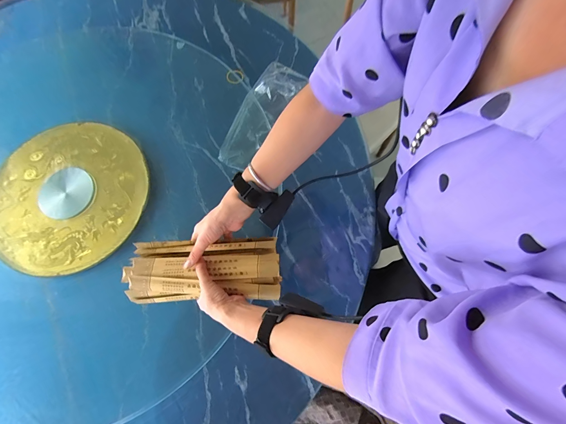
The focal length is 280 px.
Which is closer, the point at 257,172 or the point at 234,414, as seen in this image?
the point at 257,172

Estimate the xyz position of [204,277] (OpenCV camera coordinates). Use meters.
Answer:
(-0.130, 0.110, 0.467)

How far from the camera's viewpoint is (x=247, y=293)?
0.477 meters

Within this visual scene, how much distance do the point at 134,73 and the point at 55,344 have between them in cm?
66.5

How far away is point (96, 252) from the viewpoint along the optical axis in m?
0.593

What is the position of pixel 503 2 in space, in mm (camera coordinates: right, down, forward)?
(133, -127, 172)

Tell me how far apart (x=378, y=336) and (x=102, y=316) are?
0.572m

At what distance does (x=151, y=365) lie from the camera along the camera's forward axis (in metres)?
0.548

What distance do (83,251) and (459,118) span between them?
692 mm

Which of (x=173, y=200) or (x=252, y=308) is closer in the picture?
(x=252, y=308)

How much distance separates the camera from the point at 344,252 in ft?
2.691

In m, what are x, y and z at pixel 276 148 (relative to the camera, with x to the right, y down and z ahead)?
(-0.010, -0.095, 0.422)

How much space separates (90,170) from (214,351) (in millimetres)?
491

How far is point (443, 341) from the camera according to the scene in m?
0.197

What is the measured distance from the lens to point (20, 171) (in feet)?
2.153

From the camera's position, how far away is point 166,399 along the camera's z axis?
1.663 ft

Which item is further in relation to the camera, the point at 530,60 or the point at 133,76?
the point at 133,76

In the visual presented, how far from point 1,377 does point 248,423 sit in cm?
49.2

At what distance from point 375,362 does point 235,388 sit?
0.381 metres

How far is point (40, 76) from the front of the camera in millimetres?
780

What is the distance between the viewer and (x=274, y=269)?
481 mm

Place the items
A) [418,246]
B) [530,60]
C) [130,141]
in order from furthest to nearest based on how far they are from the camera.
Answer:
1. [130,141]
2. [418,246]
3. [530,60]

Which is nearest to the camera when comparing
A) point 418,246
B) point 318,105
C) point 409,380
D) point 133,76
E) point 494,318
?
point 494,318
